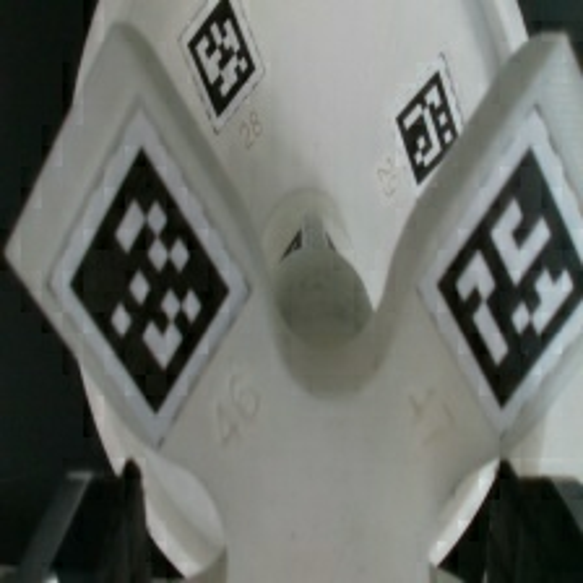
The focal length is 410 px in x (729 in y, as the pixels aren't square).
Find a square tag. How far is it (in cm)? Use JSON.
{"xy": [222, 53], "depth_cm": 17.1}
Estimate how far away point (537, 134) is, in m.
0.069
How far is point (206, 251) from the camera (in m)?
0.072
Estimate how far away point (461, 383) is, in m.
0.077
